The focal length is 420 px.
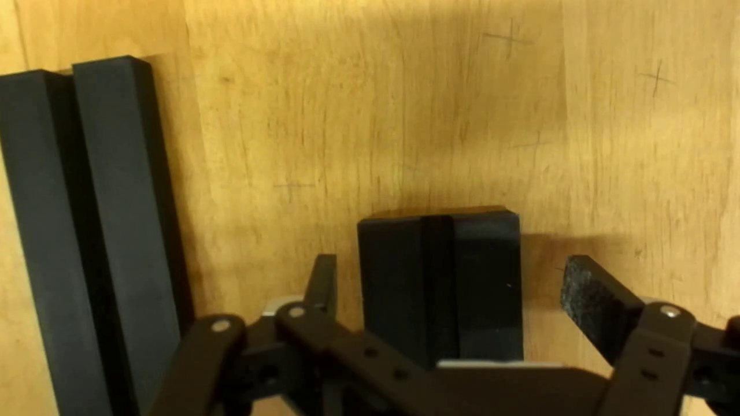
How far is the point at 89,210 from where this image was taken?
0.184m

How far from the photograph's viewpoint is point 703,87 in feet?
0.551

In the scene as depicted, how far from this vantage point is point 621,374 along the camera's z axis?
0.082 meters

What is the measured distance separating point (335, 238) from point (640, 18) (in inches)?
5.96

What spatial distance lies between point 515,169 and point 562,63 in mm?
45

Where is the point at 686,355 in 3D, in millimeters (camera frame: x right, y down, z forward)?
(67, 31, 90)

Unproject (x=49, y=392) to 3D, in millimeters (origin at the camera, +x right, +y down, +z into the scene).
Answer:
(-156, 88, 206)

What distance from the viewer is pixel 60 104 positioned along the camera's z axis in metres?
0.177

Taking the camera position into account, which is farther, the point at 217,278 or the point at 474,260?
the point at 217,278

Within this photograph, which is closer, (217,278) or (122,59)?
(122,59)

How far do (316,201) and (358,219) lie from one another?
2.0 centimetres

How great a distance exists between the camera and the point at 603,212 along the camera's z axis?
0.177 m

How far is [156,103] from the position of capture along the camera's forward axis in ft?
0.600

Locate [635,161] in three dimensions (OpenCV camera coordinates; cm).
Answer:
(10.7, -2.0, 17.3)

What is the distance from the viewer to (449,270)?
0.570 feet

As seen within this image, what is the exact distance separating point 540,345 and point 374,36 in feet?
0.493

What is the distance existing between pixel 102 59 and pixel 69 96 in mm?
25

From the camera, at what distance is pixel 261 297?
0.192m

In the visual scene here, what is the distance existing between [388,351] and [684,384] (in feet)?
0.194

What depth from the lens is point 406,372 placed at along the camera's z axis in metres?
0.083
